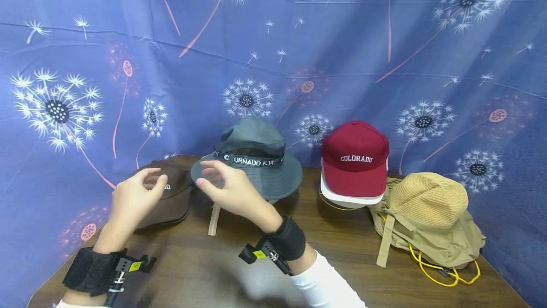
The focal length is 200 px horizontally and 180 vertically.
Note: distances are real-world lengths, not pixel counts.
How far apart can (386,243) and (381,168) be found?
22.1 centimetres

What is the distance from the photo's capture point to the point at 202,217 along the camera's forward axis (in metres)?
0.573

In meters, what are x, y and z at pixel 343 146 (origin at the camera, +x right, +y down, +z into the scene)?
(0.204, -0.024, 0.540)

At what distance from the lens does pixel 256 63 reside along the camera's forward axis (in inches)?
24.27

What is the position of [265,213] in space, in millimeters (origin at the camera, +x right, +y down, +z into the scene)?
(-5, 100, 303)

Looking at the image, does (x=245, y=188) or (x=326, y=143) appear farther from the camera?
(x=326, y=143)

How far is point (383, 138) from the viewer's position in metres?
0.539

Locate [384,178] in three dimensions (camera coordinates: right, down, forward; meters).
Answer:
(0.316, 0.073, 0.542)

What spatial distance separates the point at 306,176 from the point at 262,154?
35.5 centimetres

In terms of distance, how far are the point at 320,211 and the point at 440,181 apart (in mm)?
336

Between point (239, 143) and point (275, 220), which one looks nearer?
point (275, 220)

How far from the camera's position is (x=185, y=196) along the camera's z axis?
60.0 cm

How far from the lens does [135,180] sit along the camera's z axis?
37.0 cm

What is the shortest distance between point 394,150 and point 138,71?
952 mm

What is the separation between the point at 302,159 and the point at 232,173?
0.561 m

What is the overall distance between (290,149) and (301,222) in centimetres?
34.0

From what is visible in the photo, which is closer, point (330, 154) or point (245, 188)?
point (245, 188)

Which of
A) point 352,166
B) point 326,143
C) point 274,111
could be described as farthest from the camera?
point 274,111

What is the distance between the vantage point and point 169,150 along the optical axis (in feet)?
2.671

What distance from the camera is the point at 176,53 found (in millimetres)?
617

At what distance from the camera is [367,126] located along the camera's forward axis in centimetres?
54.7

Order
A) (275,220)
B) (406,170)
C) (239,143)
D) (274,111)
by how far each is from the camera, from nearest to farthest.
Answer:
(275,220), (239,143), (274,111), (406,170)

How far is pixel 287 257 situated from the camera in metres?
0.299
